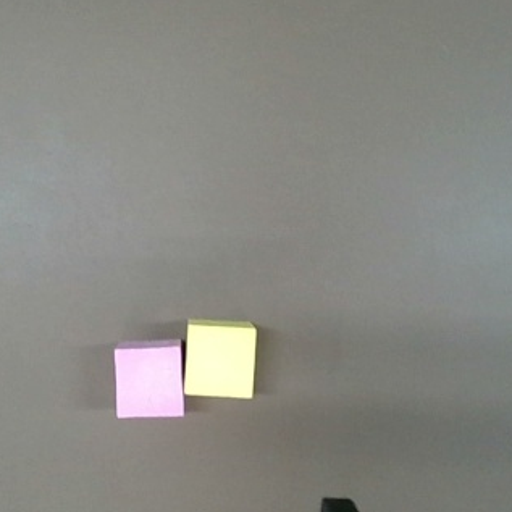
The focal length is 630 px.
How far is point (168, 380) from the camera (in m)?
0.555
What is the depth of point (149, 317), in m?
0.611
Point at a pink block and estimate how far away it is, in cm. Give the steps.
Position in the image: (149, 367)
Opposite edges: (148, 342), (150, 415)
Size in the image = √((150 − 148)² + (415 − 342)²) = 73 px
Actual size ≈ 6.5 cm
Depth = focal length × actual size ÷ size in the image = 630 × 6.5 ÷ 73 = 56.1 cm
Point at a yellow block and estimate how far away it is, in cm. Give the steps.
Position in the image: (222, 346)
Opposite edges: (218, 396), (222, 322)
Size in the image = √((222 − 218)² + (396 − 322)²) = 74 px
Actual size ≈ 6.6 cm
Depth = focal length × actual size ÷ size in the image = 630 × 6.6 ÷ 74 = 56.2 cm
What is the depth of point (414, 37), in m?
0.593
